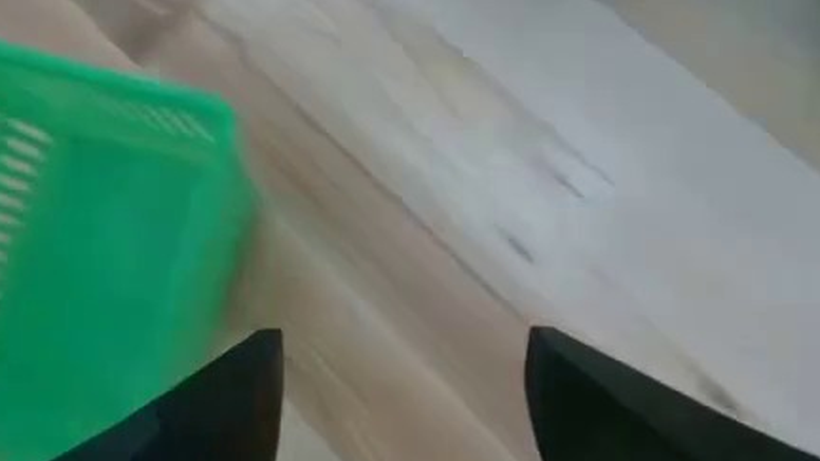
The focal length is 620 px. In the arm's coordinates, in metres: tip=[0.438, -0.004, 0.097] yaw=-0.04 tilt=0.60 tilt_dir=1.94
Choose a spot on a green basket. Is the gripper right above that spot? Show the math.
Green basket: at (35, 285)
Spot straight below the gripper: (458, 361)
Error right in the image ≈ -0.164 m
Error up in the image ≈ 0.028 m
Image right, in the arm's axes = (cos(yaw), sin(yaw)) = (cos(-0.04), sin(-0.04)) = (0.999, -0.040)
Image up, in the arm's axes = (-sin(yaw), cos(yaw)) = (0.040, 0.999)
Move = error right · image right + error up · image up = -0.164 · (0.999, -0.040) + 0.028 · (0.040, 0.999) = (-0.163, 0.035) m
New position = tip + move = (0.438, -0.004) + (-0.163, 0.035) = (0.275, 0.031) m
Length of the move = √((-0.163)² + 0.035²) = 0.167 m
Lined up (within 0.02 m)? 0.167 ≥ 0.02, so no
